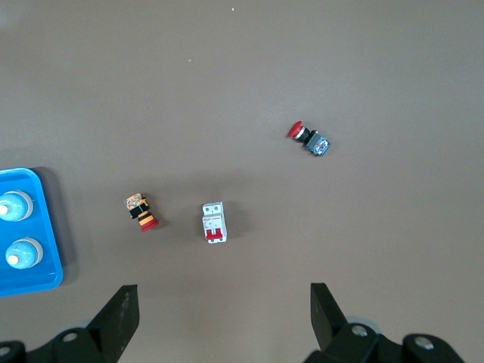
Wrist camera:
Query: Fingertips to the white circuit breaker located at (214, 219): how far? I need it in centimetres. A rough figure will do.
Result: Approx. 40 cm.
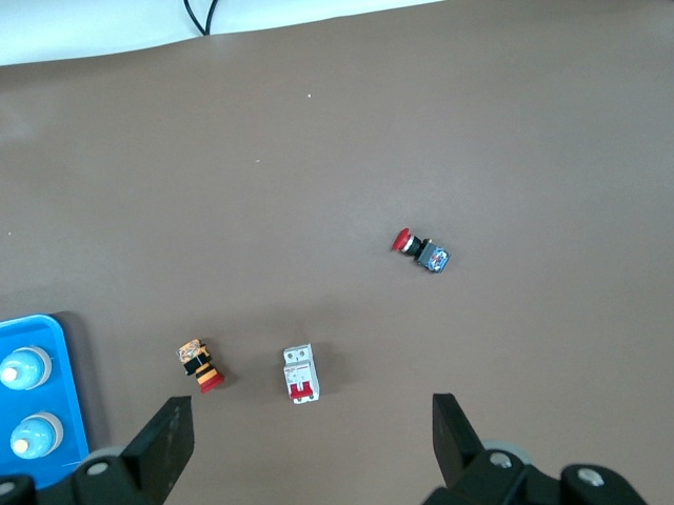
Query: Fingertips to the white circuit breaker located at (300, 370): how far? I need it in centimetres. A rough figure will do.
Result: Approx. 42 cm.
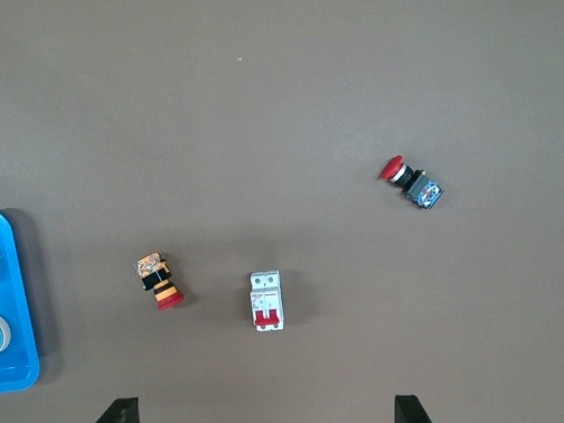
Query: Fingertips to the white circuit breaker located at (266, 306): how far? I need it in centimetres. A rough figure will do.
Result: Approx. 40 cm.
